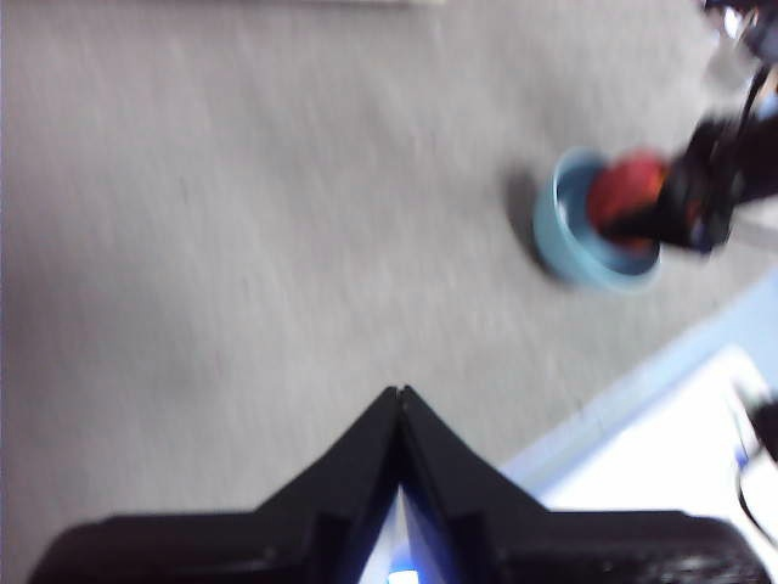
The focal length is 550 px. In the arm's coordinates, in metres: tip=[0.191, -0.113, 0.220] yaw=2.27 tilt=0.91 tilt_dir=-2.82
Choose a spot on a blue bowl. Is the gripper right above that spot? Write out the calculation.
Blue bowl: at (574, 250)
Spot straight below the gripper: (227, 512)
Gap right in the picture ≈ 0.233 m
Gap up in the picture ≈ 0.198 m
Picture right, in the arm's axes = (cos(yaw), sin(yaw)) = (cos(2.27), sin(2.27)) = (-0.644, 0.765)
Picture up, in the arm's axes = (-sin(yaw), cos(yaw)) = (-0.765, -0.644)
Move = gap right * picture right + gap up * picture up = 0.233 * (-0.644, 0.765) + 0.198 * (-0.765, -0.644) = (-0.302, 0.051) m
Target = tip + move = (0.191, -0.113) + (-0.302, 0.051) = (-0.111, -0.062) m
Length of the move = sqrt((-0.302)^2 + 0.051^2) = 0.306 m
Lined up (within 0.02 m)? 0.306 >= 0.02, so no
